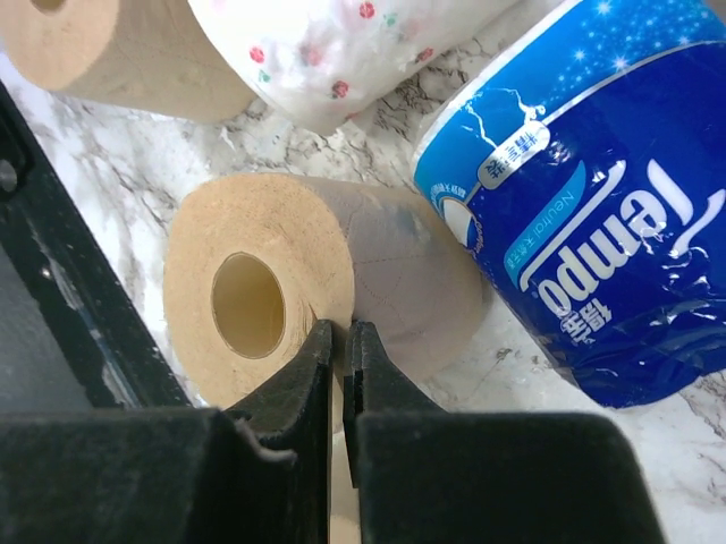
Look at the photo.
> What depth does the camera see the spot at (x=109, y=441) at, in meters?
0.033
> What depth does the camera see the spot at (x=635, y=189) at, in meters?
0.119
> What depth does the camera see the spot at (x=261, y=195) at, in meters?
0.158
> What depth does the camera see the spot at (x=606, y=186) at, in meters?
0.122
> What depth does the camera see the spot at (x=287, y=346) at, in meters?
0.160
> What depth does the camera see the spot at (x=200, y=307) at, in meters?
0.183
